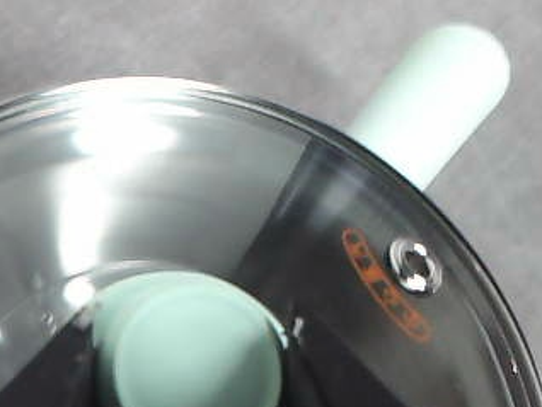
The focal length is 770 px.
1. Can you tell me which is farther away, the small steam vent at 416,266 or the smooth rounded green knob at 191,372?
A. the smooth rounded green knob
B. the small steam vent
B
2. Distance of point 374,206 from the lens?
A. 10.5 cm
B. 18.3 cm
B
3. I need the actual distance from the small steam vent at 416,266 to the smooth rounded green knob at 191,372, not the on-screen one.
A. 8.5 cm
B. 4.4 cm
A
4. What's the distance to point 0,24 from the camera position?
A. 34.8 cm
B. 69.7 cm
C. 139.6 cm
D. 279.7 cm
A
5. Please determine how far apart point 379,130 and point 449,402 are.
A. 11.8 cm
B. 5.3 cm
C. 7.9 cm
D. 3.5 cm
C
6. What's the length of the vector from point 508,370 to point 374,206?
A. 1.6 cm
B. 0.9 cm
C. 4.4 cm
D. 2.6 cm
C
